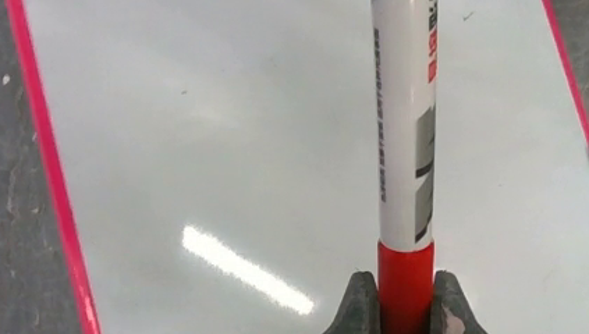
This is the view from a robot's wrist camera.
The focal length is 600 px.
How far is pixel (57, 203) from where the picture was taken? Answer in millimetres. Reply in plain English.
I'd say 254 mm.
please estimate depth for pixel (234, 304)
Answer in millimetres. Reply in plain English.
Roughly 259 mm from the viewpoint.
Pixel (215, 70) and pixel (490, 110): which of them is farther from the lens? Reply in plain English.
My answer is pixel (490, 110).
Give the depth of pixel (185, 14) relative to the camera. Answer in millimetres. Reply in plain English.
I'd say 291 mm.
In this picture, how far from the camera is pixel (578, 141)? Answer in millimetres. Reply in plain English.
About 352 mm.
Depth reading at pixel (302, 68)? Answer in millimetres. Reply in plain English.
The camera is 300 mm from pixel (302, 68).
